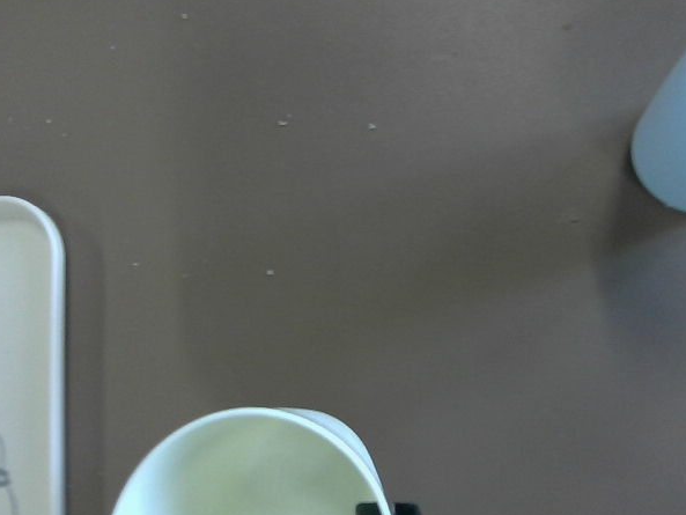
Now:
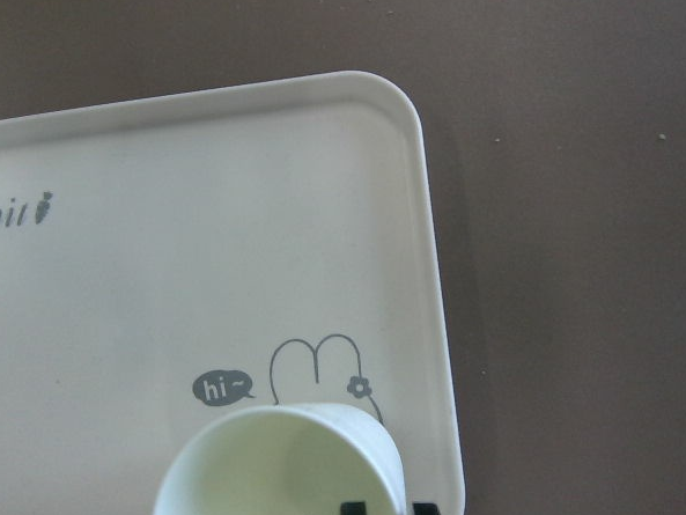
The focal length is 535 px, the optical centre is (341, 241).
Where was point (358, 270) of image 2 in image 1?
[10, 374]
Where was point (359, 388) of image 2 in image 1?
[0, 478]
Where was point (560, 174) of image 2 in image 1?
[182, 299]
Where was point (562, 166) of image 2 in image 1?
[185, 292]
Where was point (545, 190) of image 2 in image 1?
[168, 313]
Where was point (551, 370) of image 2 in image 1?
hidden
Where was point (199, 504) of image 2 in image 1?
out of view
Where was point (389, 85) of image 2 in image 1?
[37, 213]
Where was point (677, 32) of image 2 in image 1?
[297, 172]
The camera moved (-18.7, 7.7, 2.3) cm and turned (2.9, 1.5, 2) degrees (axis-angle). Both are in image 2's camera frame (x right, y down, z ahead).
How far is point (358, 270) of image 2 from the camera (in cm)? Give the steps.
Match in image 1: (10, 374)
Lens distortion: small
Corrected for the turn = (10, 374) rotated by (-2.9, -1.5, -2) degrees = (-9, 418)
Disparity in x = -9 - 358 = -367 px
Pixels from centre = -9 - 341 = -350 px
Depth = (focal length · move right - pixels from centre · move ahead) / disparity = (535 · (-18.7) - (-350) · 2.3) / (-367) = (-10004.5 - (-805)) / (-367) = -9199.5 / (-367) = 25.1 cm
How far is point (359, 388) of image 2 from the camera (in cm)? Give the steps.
Match in image 1: (0, 478)
Lens distortion: small
Corrected for the turn = (0, 478) rotated by (-2.9, -1.5, -2) degrees = (-20, 528)
Disparity in x = -20 - 359 = -379 px
Pixels from centre = -20 - 341 = -361 px
Depth = (focal length · move right - pixels from centre · move ahead) / disparity = (535 · (-18.7) - (-361) · 2.3) / (-379) = (-10004.5 - (-830.3)) / (-379) = -9174.2 / (-379) = 24.2 cm
